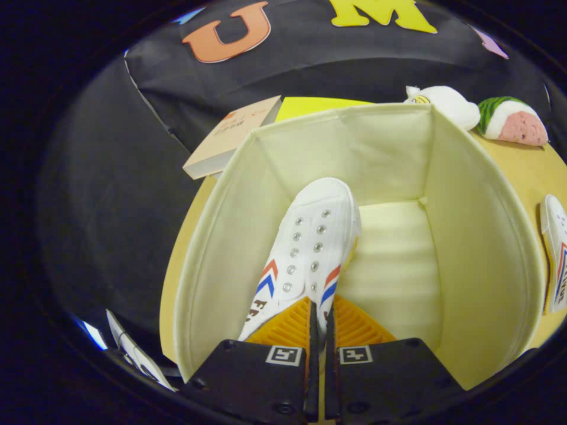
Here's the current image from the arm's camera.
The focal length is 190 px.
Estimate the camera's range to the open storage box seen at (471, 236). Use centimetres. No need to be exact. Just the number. 10
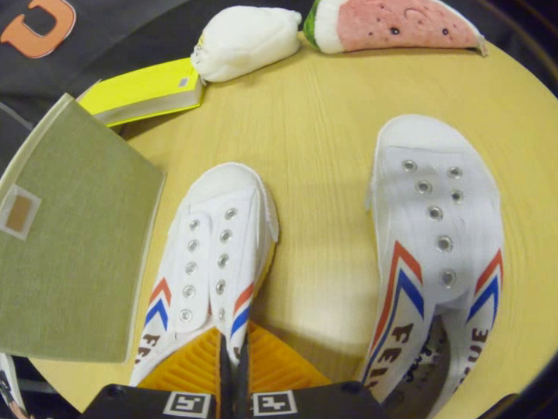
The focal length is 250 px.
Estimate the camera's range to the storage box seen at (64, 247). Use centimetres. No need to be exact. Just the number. 15
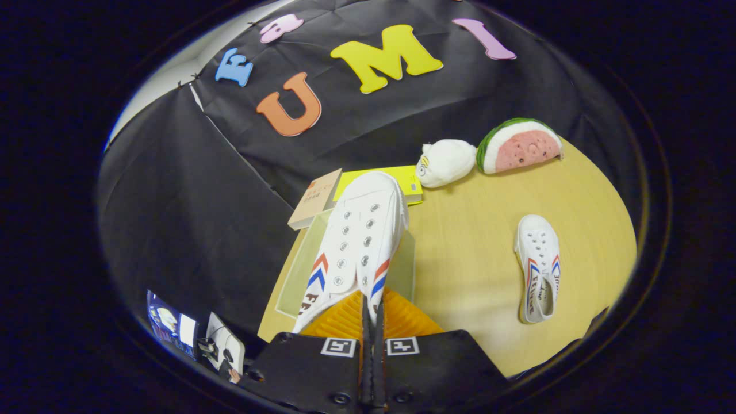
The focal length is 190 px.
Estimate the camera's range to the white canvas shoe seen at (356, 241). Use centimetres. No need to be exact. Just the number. 15
